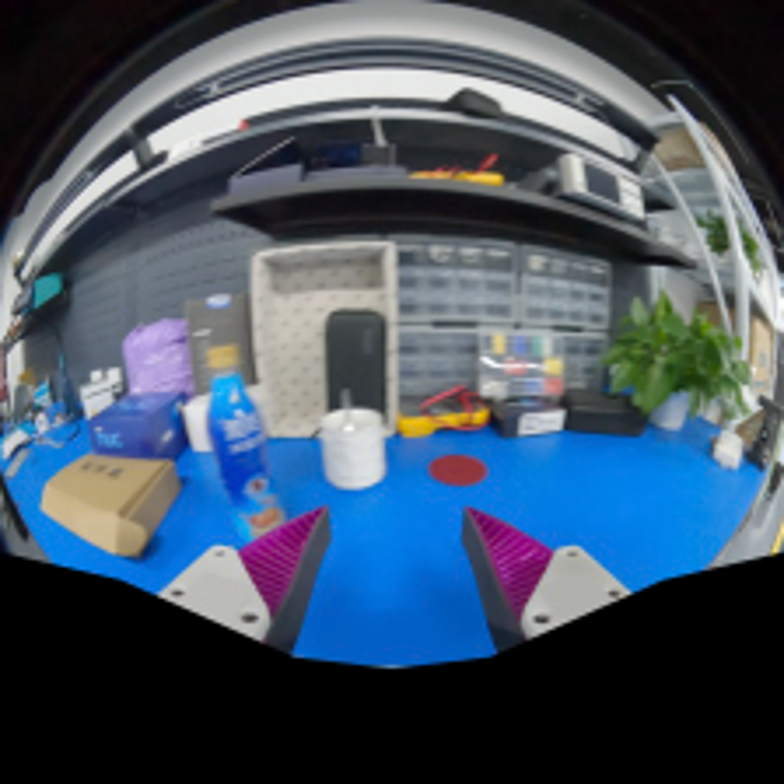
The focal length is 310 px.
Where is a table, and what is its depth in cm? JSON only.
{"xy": [526, 491], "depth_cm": 39.0}
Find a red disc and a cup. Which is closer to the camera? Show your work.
Red disc: at (456, 463), depth ≈ 46.8 cm
Cup: at (351, 449), depth ≈ 38.5 cm
Comparison: 38.5 < 46.8
Answer: cup
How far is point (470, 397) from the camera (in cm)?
61.5
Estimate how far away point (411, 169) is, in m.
0.612
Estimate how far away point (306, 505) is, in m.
0.373
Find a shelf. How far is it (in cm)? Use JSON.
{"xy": [421, 204], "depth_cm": 51.9}
